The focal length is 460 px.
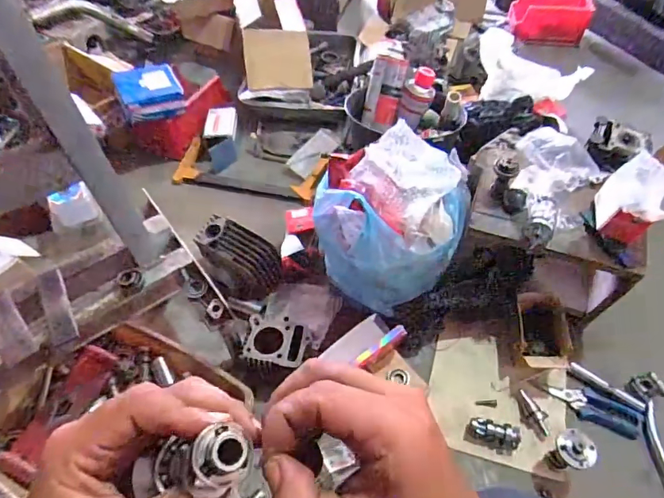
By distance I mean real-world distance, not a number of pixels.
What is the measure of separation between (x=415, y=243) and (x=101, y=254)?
480 millimetres

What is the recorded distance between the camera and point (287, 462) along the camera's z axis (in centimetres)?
20.5

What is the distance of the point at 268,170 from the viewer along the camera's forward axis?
116.6cm

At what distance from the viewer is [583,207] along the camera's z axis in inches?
29.02

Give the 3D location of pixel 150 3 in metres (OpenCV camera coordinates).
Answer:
(-0.618, -0.840, 1.624)

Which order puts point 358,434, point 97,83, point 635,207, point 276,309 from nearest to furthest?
point 358,434
point 635,207
point 276,309
point 97,83

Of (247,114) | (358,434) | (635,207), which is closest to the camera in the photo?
(358,434)

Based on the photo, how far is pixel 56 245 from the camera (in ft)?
3.198

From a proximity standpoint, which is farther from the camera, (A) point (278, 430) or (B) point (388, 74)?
(B) point (388, 74)

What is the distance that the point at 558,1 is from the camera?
4.800 feet

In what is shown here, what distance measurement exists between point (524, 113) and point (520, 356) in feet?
1.846

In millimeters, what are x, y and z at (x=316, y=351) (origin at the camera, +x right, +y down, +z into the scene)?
(-25, 177, 796)

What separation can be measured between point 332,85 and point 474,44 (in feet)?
1.350

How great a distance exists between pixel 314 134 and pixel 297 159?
0.274ft

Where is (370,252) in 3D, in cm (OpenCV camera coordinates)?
(5.2, 0.5, 61.8)

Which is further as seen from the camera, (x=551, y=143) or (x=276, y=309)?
(x=276, y=309)

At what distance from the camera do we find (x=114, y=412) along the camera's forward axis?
0.222m

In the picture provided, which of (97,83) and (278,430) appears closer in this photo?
(278,430)

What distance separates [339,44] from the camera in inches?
55.98

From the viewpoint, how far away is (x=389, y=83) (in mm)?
906

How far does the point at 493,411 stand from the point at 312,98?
0.879m

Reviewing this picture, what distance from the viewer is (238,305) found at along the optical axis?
0.857 metres

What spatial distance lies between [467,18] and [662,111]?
71.9 cm
